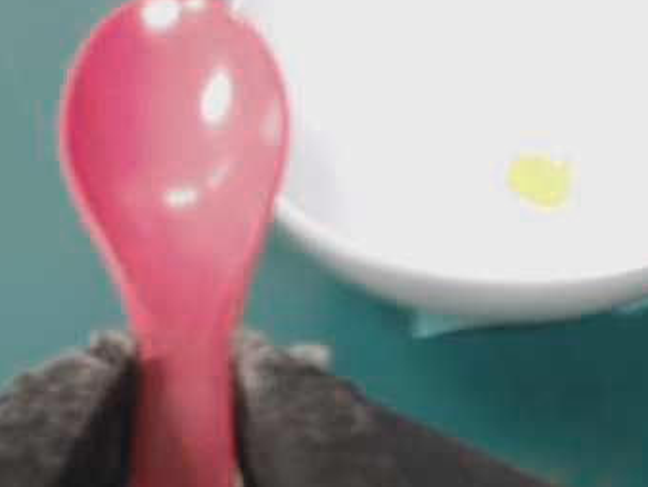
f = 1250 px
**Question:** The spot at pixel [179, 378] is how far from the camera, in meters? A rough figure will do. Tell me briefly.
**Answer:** About 0.16 meters from the camera.

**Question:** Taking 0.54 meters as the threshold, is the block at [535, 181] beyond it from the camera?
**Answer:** No

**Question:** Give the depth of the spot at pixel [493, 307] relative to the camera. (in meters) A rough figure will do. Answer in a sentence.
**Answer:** I'd say 0.29 meters.

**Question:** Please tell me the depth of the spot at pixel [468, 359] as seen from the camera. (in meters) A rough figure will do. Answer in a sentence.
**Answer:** I'd say 0.34 meters.

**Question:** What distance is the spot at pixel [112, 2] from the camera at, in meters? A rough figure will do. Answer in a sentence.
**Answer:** It's roughly 0.45 meters from the lens.

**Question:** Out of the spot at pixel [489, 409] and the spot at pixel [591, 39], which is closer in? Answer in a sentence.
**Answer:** The nearer one is the spot at pixel [489, 409].

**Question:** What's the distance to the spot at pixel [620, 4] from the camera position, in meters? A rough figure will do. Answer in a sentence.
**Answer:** That's 0.37 meters.

